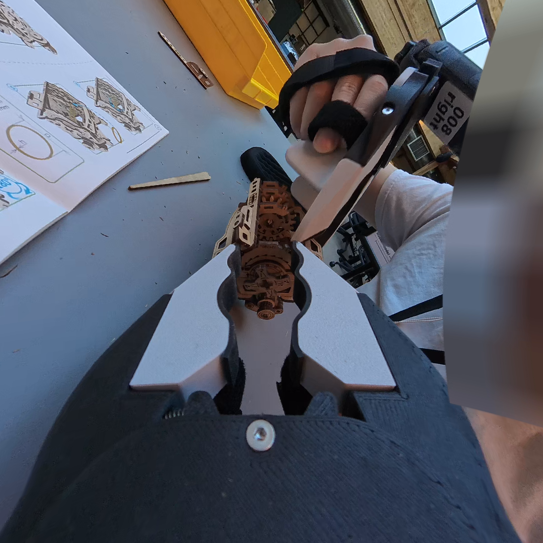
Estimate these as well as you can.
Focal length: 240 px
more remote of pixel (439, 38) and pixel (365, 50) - pixel (439, 38)
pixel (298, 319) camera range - 8.3 cm
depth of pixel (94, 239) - 13.0 cm
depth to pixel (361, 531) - 4.0 cm
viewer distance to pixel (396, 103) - 14.8 cm
